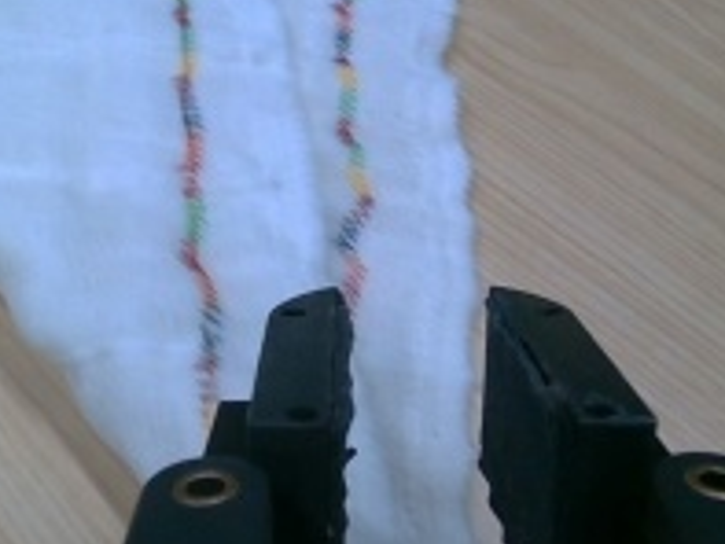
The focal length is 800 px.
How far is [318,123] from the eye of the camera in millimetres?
220

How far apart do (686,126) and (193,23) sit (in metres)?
0.144

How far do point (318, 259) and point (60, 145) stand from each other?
67mm

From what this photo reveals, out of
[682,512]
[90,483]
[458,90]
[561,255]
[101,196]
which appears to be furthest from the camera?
[458,90]

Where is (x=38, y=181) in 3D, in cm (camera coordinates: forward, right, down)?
(18.0, -7.3, -2.0)

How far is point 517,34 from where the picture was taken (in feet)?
0.826

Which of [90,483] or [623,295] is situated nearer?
[90,483]

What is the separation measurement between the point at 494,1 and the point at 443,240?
4.05 inches

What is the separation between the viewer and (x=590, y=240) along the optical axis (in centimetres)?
20.6

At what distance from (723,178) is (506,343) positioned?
0.162 m

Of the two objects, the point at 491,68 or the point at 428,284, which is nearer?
the point at 428,284

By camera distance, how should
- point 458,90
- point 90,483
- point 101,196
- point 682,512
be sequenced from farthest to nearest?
point 458,90, point 101,196, point 90,483, point 682,512

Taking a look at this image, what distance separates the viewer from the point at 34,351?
17.0cm

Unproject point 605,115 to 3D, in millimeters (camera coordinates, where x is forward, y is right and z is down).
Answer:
(234, 70, -45)

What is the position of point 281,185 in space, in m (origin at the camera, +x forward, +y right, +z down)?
(0.193, -0.019, -0.021)

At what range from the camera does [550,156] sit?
222 millimetres

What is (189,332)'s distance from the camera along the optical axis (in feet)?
0.548

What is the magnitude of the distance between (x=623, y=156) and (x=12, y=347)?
16.5cm

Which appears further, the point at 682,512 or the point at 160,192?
the point at 160,192

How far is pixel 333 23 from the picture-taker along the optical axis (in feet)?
0.805

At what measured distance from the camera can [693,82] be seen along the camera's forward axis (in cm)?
24.8

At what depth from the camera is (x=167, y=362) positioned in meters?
0.162

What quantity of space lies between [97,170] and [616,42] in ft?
0.543
